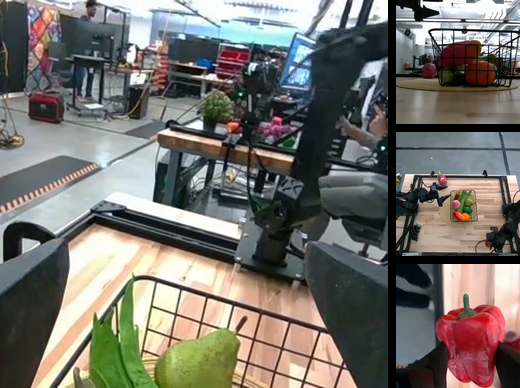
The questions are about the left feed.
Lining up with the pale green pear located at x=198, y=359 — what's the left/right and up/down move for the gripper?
2.4 cm to the right, 20.5 cm down.

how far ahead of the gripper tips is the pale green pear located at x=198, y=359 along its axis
Approx. 16.4 cm.

